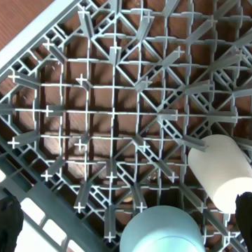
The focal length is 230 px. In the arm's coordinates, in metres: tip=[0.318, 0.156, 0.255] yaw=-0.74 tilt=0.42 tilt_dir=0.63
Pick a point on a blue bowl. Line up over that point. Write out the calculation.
Blue bowl: at (162, 230)
Going straight down, the gripper lands at: (110, 142)
Error right in the image ≈ 0.063 m
Error up in the image ≈ -0.101 m
Image right, in the arm's axes = (cos(yaw), sin(yaw)) = (cos(-0.74), sin(-0.74)) = (0.738, -0.674)
Image up, in the arm's axes = (-sin(yaw), cos(yaw)) = (0.674, 0.738)
Move = error right * image right + error up * image up = 0.063 * (0.738, -0.674) + (-0.101) * (0.674, 0.738) = (-0.022, -0.117) m
Target = tip + move = (0.318, 0.156) + (-0.022, -0.117) = (0.296, 0.039) m
Distance to move = sqrt((-0.022)^2 + (-0.117)^2) = 0.119 m
Lined up before the move (within 0.02 m)? 0.119 >= 0.02, so no
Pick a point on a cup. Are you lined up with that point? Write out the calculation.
Cup: at (223, 173)
Going straight down, the gripper lands at: (110, 142)
Error right in the image ≈ 0.131 m
Error up in the image ≈ -0.028 m
Image right, in the arm's axes = (cos(yaw), sin(yaw)) = (cos(-0.74), sin(-0.74)) = (0.738, -0.674)
Image up, in the arm's axes = (-sin(yaw), cos(yaw)) = (0.674, 0.738)
Move = error right * image right + error up * image up = 0.131 * (0.738, -0.674) + (-0.028) * (0.674, 0.738) = (0.078, -0.109) m
Target = tip + move = (0.318, 0.156) + (0.078, -0.109) = (0.396, 0.047) m
Distance to move = sqrt(0.078^2 + (-0.109)^2) = 0.134 m
Lined up (within 0.02 m)? 0.134 >= 0.02, so no
